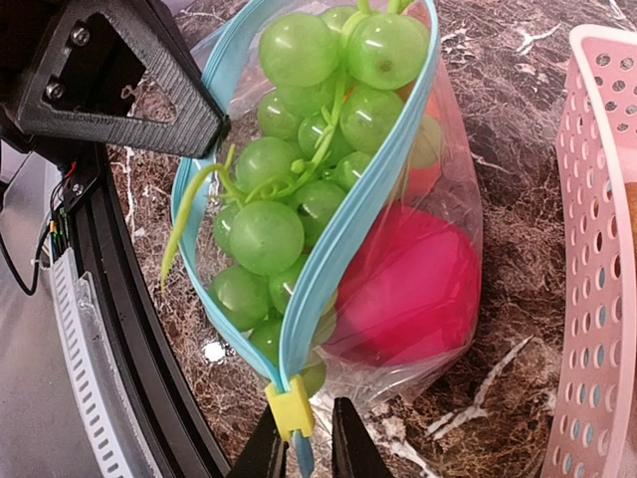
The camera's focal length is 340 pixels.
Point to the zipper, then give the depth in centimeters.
340,232, 7 cm
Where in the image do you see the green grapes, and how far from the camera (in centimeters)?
290,149, 9 cm
